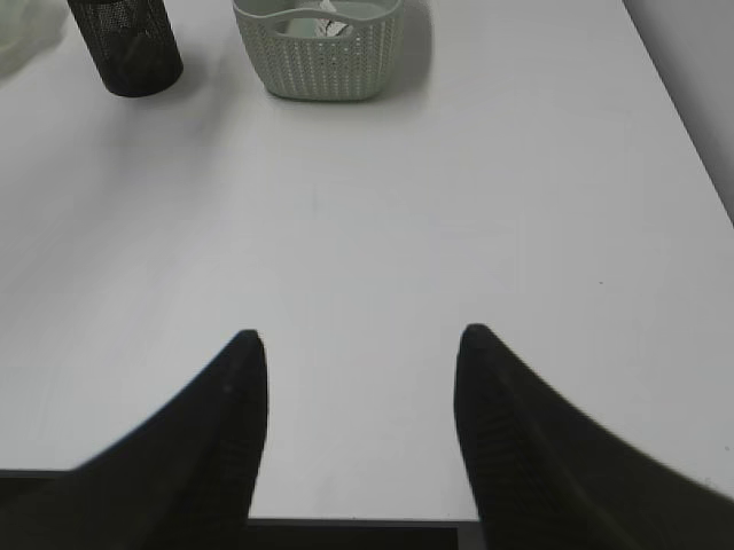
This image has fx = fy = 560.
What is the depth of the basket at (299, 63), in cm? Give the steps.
Physical span ≈ 13.2 cm
Edge pixels: (247, 50), (398, 50)
Apparent span = 398 − 247 = 151 px
Depth = focal length × physical span / apparent span = 560 × 13.2 / 151 = 49.0 cm
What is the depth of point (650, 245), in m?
0.414
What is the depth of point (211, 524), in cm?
8.0
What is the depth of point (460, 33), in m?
0.587
